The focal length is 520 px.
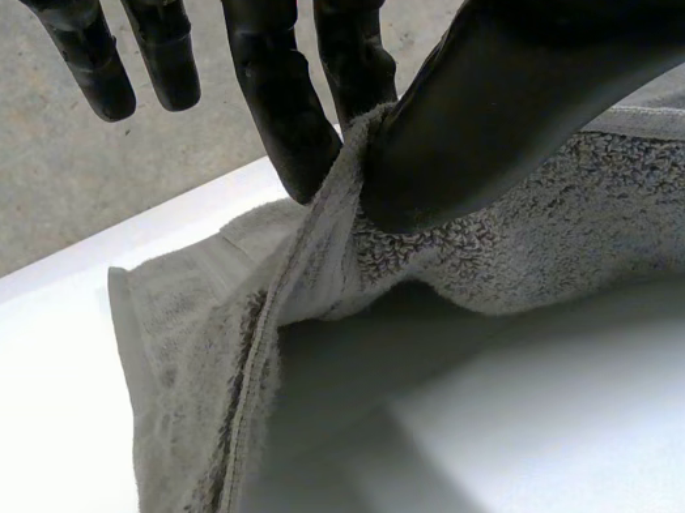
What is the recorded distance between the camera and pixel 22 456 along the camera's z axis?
0.279m

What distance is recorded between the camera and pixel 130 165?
2.131 feet

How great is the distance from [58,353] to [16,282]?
27.4 centimetres

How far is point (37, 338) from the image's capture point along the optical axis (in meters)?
0.400

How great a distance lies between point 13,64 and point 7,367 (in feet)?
1.241

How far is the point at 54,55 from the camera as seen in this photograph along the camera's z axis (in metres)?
0.581

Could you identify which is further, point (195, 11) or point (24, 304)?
point (195, 11)

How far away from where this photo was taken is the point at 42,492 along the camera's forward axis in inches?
9.76

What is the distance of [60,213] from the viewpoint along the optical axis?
0.631 metres

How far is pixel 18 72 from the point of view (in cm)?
57.1

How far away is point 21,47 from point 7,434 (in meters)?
0.462

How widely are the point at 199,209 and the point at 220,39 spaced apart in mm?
230

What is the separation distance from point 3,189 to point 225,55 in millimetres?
318

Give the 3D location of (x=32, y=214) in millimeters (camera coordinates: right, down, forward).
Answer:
(-381, -51, 617)

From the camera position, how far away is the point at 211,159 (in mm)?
691

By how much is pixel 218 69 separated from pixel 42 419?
0.497m

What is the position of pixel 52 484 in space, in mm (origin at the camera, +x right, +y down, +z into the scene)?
(-145, 114, 251)

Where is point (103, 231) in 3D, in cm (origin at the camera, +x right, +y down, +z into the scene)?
(-30.6, -3.2, 64.8)

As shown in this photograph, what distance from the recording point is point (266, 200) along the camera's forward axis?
55.4cm

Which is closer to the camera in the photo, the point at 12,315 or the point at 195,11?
the point at 12,315
